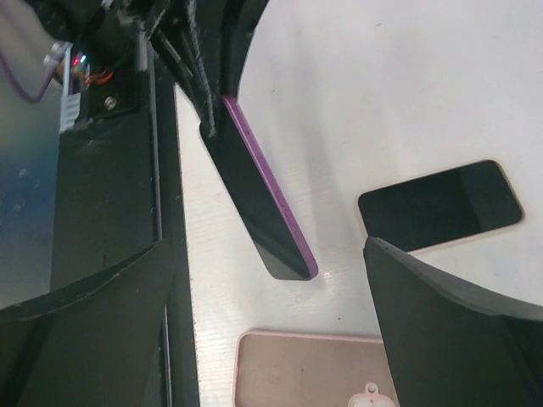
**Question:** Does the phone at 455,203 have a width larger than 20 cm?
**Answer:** nope

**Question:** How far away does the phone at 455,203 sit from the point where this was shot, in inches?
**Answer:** About 12.7 in from the camera.

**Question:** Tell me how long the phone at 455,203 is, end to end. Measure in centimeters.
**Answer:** Approximately 14.5 cm.

